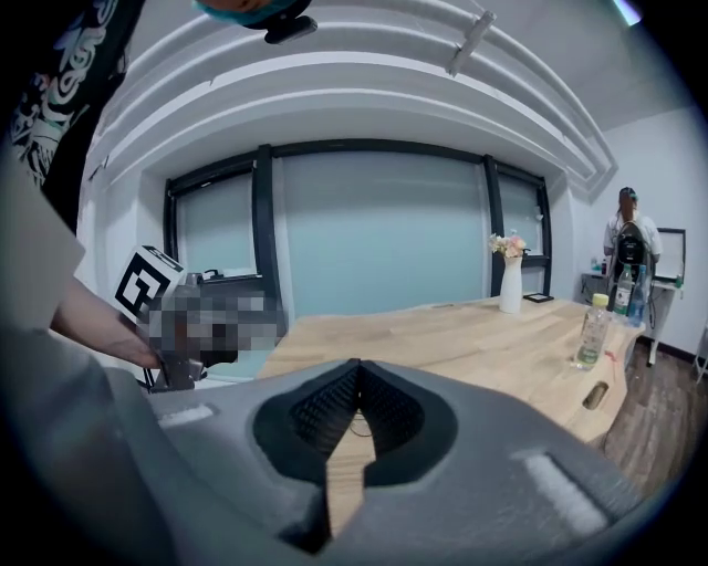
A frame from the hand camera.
Quick one: pixel column 468, row 259 nearer the lens than pixel column 276, row 174? Answer yes or no.

No

Determine whether pixel column 439, row 315 or pixel column 351, row 159 is closer to the camera.

Pixel column 439, row 315

Depth order question: does pixel column 372, row 371 come after pixel column 486, row 171 going away from the camera? Answer yes or no.

No

How far is pixel column 261, row 136 from where the picture was taken? No need to be exact.

Approx. 77cm

Between pixel column 276, row 174 and pixel column 372, row 371, how far is it? No need to be exact.

Approx. 131cm

